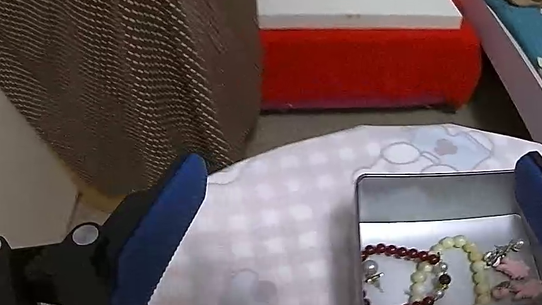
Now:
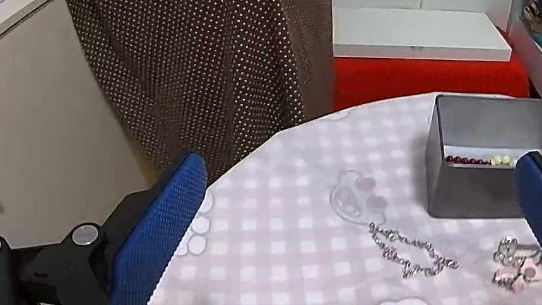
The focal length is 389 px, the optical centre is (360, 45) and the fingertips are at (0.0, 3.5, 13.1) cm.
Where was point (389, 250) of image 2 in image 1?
out of view
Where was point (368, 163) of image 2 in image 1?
[268, 255]
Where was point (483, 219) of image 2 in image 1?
out of view
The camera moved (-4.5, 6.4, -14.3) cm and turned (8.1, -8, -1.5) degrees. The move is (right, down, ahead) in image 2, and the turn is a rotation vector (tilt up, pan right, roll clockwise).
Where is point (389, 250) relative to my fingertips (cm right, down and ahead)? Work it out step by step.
Same point in image 1: out of view, so can't triangulate
Estimated depth ~ 27.7 cm
Right of the camera ~ 2.3 cm
Down from the camera ~ 16.2 cm
Offset = (right, down, depth) - fingertips = (2.3, 16.2, 27.7) - (0.0, 3.5, 13.1) = (2.3, 12.7, 14.6) cm
Between the fingers? no
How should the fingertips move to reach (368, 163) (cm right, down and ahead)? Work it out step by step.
Same point in image 1: (268, 255)
Lens distortion: too large to triangulate
Estimated depth ~ 36.4 cm
Right of the camera ~ 0.8 cm
Down from the camera ~ 11.4 cm
Offset = (right, down, depth) - fingertips = (0.8, 11.4, 36.4) - (0.0, 3.5, 13.1) = (0.8, 7.9, 23.3) cm
Between the fingers? no
